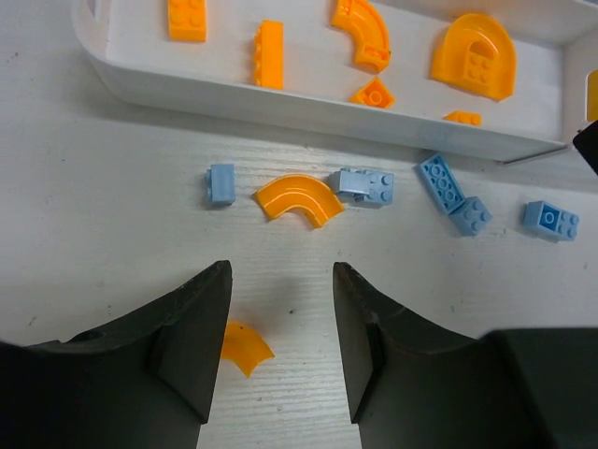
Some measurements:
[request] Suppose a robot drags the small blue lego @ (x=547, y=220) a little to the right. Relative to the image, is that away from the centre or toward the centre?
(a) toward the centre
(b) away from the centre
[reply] b
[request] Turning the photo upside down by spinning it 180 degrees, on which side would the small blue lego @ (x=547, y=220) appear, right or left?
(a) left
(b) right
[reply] a
